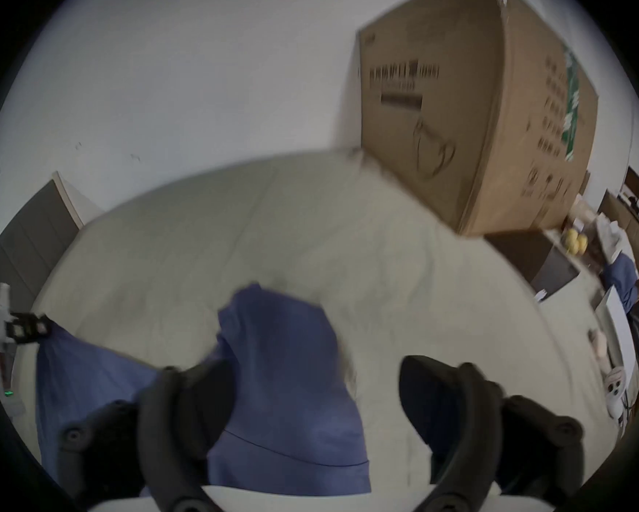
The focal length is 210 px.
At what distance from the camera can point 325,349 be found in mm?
187

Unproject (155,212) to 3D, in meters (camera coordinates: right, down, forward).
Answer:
(-0.462, -0.128, 0.459)

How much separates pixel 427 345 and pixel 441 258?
14.3cm

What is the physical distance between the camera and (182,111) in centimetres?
53.5

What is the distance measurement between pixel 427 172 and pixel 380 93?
1.091 ft

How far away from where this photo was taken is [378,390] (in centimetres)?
15.7

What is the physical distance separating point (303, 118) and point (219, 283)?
2.217ft

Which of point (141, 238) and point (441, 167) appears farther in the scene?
point (141, 238)

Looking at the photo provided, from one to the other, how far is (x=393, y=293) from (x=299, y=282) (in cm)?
11.5

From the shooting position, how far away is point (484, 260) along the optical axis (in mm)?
263

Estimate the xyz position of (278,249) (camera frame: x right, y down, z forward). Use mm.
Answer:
(-60, -10, 302)

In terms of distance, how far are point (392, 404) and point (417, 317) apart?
0.100 m

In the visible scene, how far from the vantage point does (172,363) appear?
0.176 m

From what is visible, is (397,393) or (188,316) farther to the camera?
(188,316)

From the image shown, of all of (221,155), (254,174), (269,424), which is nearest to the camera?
(269,424)

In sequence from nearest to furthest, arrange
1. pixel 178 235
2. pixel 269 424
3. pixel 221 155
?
pixel 269 424 < pixel 178 235 < pixel 221 155

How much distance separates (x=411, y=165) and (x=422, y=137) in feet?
0.262

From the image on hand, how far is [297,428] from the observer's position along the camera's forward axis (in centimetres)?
13.4

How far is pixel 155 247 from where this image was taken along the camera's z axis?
335mm

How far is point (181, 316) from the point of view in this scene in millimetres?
222

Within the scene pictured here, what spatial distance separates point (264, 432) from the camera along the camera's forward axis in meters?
0.132

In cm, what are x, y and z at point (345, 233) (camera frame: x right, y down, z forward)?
(4.0, -3.5, 32.0)

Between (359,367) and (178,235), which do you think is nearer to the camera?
(359,367)
